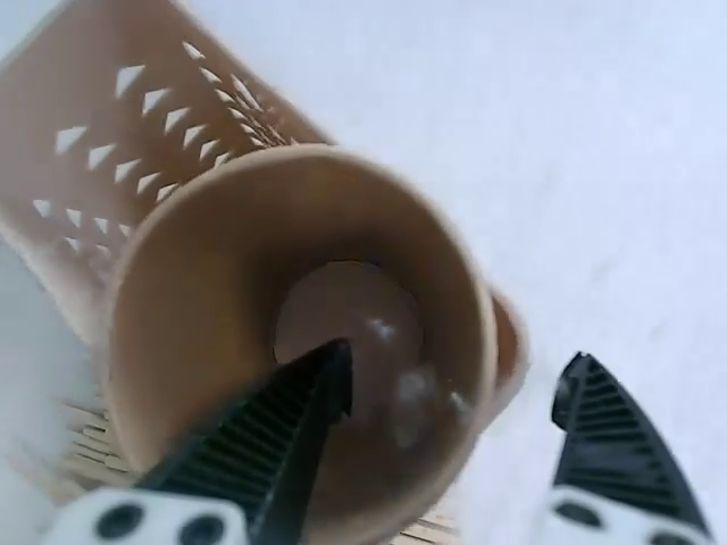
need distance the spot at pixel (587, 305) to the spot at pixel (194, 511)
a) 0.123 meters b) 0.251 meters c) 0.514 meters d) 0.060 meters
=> b)
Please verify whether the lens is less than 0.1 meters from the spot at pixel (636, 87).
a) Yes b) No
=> b)
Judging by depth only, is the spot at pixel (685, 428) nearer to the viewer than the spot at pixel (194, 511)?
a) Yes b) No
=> b)
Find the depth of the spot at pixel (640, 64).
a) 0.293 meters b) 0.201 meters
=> a)
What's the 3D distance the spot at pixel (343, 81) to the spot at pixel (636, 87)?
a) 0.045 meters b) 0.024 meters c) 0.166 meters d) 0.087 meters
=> c)
